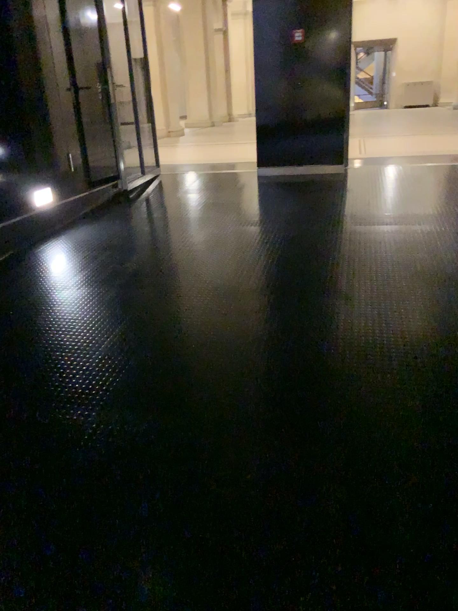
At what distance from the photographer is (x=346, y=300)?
9.40ft

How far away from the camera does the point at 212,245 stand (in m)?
3.89

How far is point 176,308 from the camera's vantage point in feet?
9.64

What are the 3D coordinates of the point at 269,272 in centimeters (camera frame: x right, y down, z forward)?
(27, -17, 332)

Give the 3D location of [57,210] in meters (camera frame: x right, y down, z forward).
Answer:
(-1.54, -0.80, 4.56)

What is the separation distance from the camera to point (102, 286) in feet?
10.9

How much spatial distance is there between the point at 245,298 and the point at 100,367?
0.97 meters

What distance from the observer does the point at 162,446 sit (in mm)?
1879

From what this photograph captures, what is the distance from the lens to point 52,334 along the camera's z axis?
2725 millimetres

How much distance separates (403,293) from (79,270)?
2.19m

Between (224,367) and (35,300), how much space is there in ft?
4.74

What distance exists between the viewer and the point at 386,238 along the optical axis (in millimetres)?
3760

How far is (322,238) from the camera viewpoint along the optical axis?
3840mm

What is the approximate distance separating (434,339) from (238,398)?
3.39 ft

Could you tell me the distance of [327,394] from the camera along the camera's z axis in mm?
2092

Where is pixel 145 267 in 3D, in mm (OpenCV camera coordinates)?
(-585, -223, 3598)
